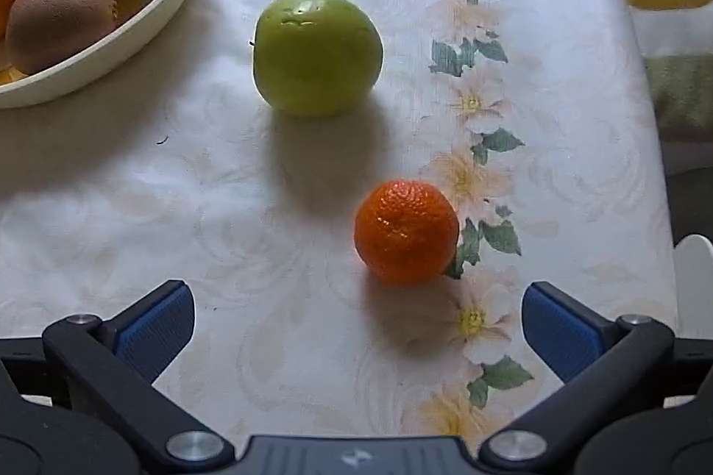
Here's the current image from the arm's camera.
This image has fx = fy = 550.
Query: Treating the picture as a map oriented with south at the top, which is further south: the small tangerine near x=405, y=231 or the green apple near x=318, y=52?
Result: the green apple
Query: If the picture loses rows of pixels from its top, does the green apple near x=318, y=52 outlast the small tangerine near x=405, y=231?
Result: no
